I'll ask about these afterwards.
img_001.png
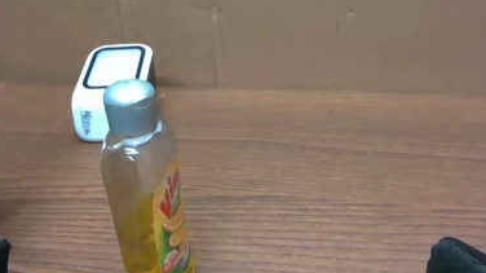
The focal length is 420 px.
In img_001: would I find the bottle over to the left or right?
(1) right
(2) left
2
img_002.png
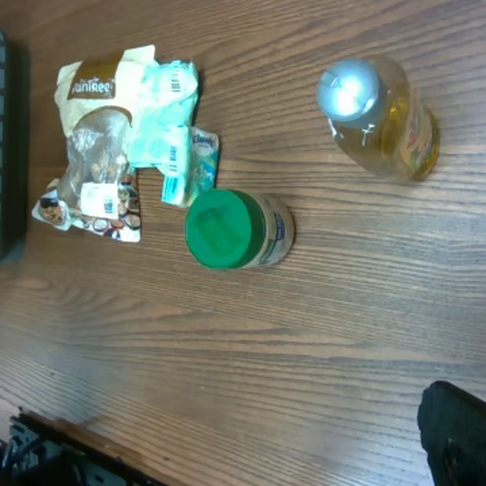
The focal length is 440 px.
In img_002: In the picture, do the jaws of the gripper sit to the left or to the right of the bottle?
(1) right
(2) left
2
